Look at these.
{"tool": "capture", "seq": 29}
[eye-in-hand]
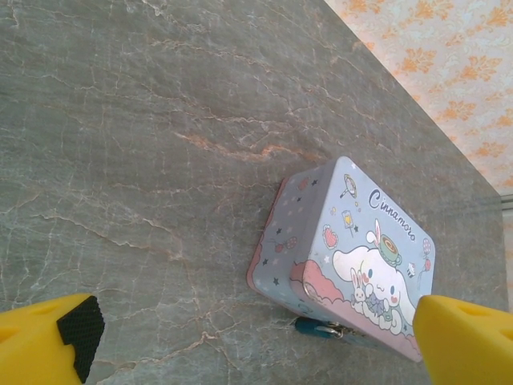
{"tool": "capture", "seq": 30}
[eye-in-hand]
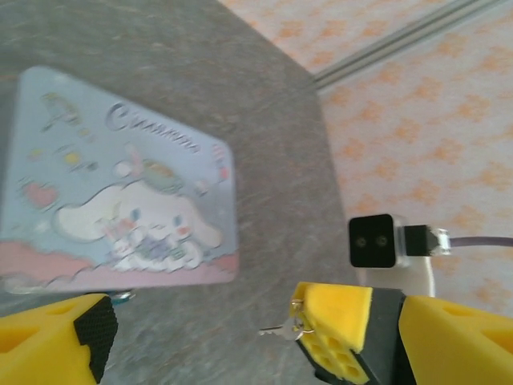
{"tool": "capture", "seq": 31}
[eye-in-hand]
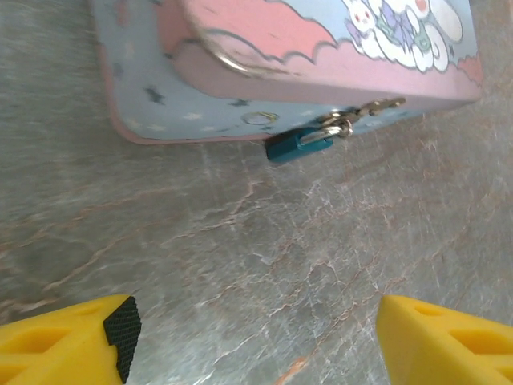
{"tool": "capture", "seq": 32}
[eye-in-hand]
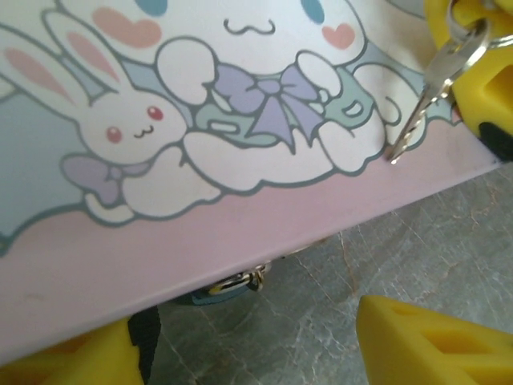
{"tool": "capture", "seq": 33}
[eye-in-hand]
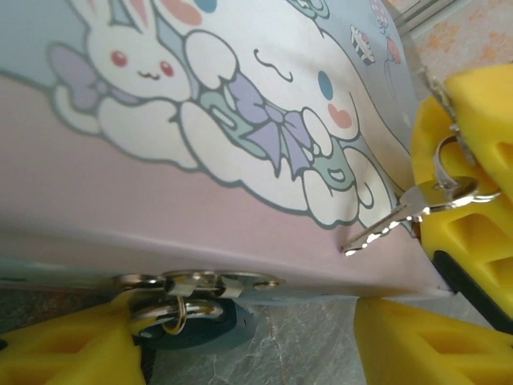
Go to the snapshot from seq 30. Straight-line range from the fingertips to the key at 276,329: 122mm.
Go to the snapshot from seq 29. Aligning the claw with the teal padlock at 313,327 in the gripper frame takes 53mm to the right and 166mm down.
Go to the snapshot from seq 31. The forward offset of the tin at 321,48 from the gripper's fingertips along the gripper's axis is 25mm.
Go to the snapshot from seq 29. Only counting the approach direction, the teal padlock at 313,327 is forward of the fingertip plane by 139mm.
